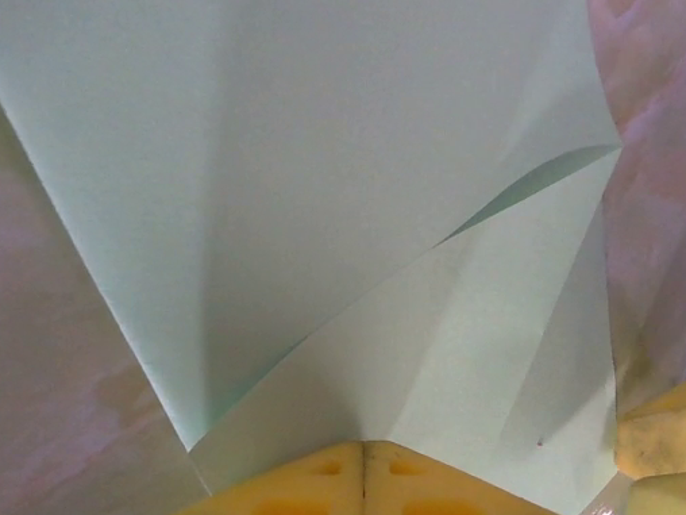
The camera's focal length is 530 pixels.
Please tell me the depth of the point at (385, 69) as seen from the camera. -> roughly 8.0 cm
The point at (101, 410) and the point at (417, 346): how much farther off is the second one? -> roughly 2.7 cm
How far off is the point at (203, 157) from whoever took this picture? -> roughly 6.8 cm
